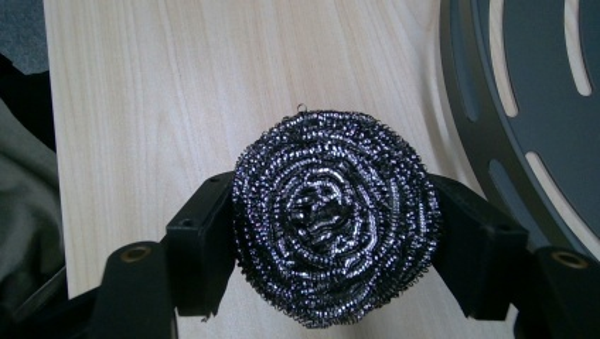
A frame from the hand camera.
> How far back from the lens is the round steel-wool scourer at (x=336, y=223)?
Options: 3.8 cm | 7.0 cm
7.0 cm
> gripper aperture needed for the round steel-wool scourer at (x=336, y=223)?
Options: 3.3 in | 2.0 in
2.0 in
